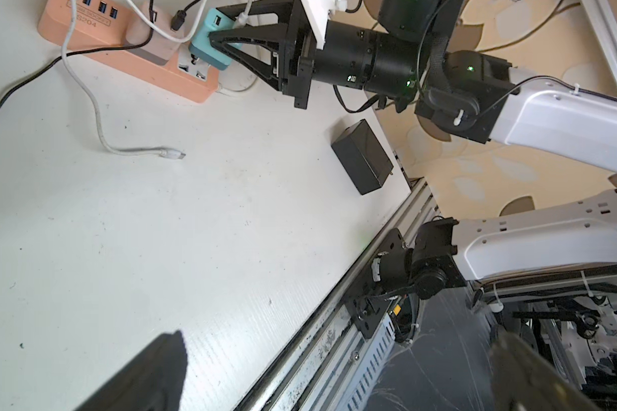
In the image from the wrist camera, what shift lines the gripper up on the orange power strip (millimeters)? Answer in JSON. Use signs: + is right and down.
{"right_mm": -220, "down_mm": -56}
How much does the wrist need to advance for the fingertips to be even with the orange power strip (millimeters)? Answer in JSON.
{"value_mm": 275}
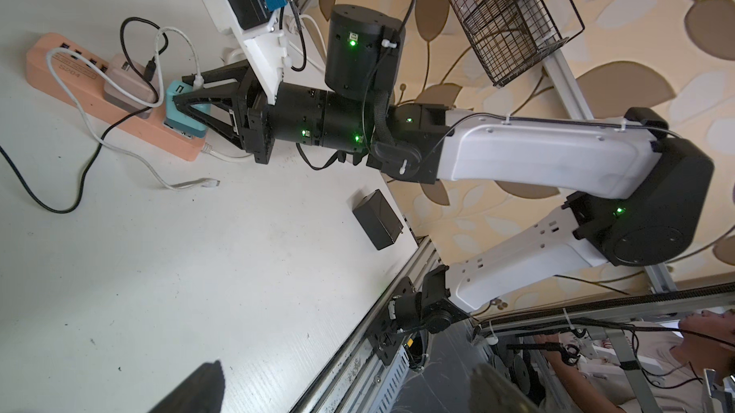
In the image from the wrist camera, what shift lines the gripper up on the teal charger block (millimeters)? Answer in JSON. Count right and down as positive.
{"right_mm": -196, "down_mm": -45}
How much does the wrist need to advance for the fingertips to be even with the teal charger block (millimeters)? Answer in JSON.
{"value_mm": 273}
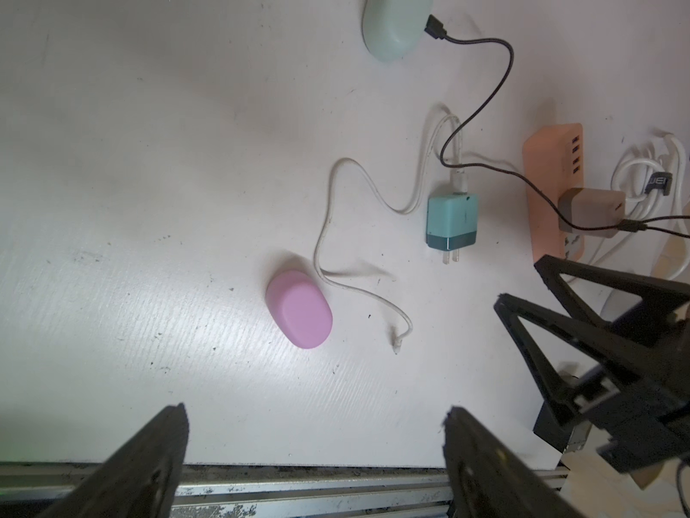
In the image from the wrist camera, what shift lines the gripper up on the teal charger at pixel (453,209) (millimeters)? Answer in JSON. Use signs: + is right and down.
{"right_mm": 120, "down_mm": -10}
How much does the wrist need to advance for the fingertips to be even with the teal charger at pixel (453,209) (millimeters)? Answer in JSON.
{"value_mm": 180}
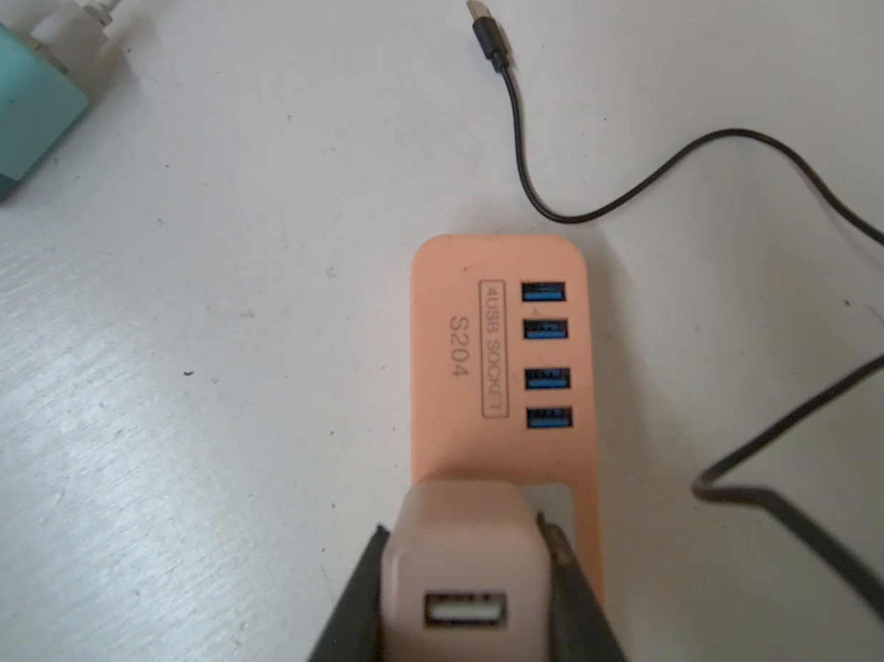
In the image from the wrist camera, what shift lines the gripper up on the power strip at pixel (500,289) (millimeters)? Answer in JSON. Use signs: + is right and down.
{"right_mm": 11, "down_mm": -30}
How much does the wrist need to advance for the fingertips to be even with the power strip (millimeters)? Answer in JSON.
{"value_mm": 52}
